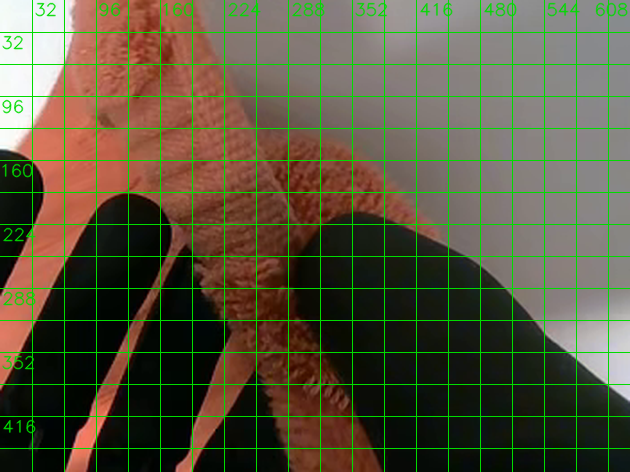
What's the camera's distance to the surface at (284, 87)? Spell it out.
Twenty centimetres.
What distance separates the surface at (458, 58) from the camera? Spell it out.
Eighteen centimetres.
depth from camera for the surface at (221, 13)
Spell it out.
Twenty centimetres.
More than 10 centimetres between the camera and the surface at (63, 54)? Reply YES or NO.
YES.
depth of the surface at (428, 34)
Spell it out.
Eighteen centimetres.
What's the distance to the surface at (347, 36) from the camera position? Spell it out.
Nineteen centimetres.
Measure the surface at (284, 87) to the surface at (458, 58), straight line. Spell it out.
Five centimetres.
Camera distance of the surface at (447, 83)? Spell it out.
Nineteen centimetres.
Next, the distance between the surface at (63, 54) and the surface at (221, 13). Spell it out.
Six centimetres.
